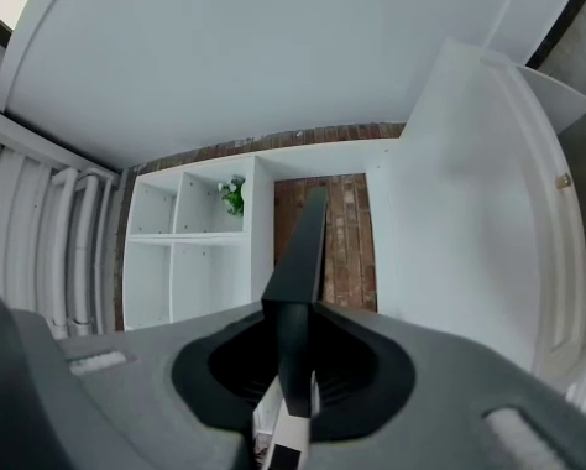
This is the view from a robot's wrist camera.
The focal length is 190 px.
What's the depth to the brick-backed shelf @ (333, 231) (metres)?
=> About 0.881 metres.
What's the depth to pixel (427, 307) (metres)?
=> About 0.453 metres.
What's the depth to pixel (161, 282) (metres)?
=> About 0.924 metres.
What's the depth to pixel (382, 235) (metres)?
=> About 0.754 metres.
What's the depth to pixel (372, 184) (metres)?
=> About 0.785 metres.
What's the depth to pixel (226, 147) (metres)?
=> About 1.069 metres.
